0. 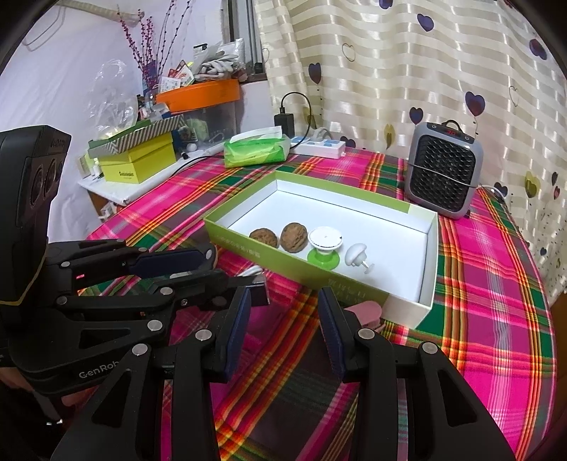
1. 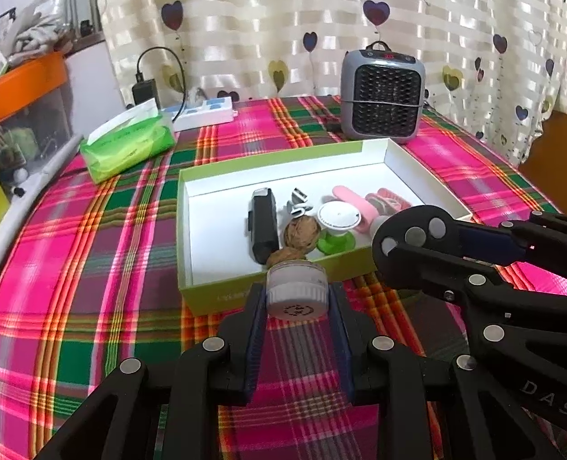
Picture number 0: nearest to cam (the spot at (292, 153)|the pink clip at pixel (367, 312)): pink clip at pixel (367, 312)
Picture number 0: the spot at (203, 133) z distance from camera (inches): 23.4
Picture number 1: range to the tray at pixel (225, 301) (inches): 7.1
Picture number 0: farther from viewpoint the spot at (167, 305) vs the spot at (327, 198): spot at (327, 198)
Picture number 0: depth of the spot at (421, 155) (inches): 10.1
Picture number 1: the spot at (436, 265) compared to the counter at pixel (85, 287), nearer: spot at (436, 265)
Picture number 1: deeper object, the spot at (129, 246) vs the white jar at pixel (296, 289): spot at (129, 246)
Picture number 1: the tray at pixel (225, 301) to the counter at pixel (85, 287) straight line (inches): 5.6
